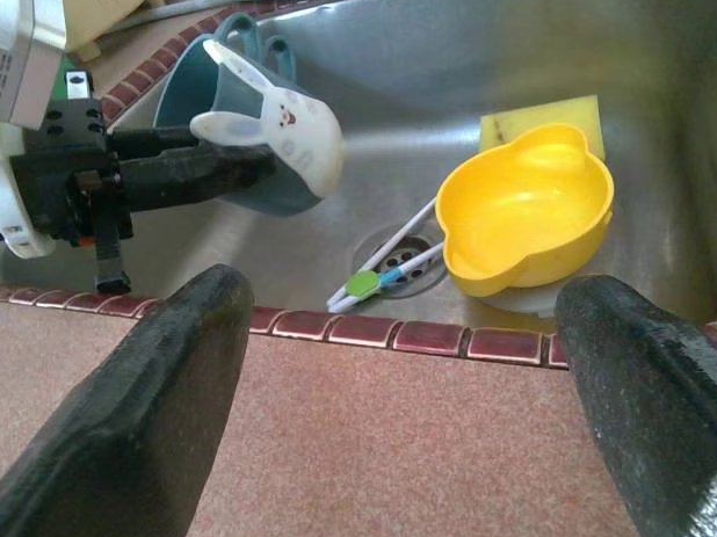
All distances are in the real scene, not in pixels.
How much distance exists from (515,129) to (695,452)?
0.365 metres

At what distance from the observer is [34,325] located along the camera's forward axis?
191 millimetres

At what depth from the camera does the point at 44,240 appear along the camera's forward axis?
0.198m

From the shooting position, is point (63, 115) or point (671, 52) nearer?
point (63, 115)

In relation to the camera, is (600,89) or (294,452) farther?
(600,89)

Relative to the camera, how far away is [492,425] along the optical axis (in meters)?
0.110

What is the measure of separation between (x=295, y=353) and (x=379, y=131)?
35.5cm

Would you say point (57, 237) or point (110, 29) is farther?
point (110, 29)

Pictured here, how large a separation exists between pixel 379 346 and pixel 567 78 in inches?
13.11

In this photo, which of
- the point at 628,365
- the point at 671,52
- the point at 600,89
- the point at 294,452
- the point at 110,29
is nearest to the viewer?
the point at 628,365

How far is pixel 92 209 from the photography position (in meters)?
0.203

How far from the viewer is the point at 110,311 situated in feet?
0.595

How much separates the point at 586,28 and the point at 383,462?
352 mm

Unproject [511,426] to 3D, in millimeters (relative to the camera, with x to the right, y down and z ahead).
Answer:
(35, 37, 109)

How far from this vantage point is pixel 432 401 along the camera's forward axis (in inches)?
4.69

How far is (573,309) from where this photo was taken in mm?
95

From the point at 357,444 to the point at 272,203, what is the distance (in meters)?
0.172

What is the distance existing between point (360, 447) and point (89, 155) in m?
0.162

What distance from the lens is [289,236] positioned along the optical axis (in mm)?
442

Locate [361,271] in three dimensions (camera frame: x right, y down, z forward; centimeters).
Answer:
(0.2, 0.3, 36.9)

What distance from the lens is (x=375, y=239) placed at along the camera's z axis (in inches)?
15.97

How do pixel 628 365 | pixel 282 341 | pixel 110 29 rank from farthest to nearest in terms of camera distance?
pixel 110 29 > pixel 282 341 > pixel 628 365

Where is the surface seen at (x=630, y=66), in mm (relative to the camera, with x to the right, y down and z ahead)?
(201, -149, 341)
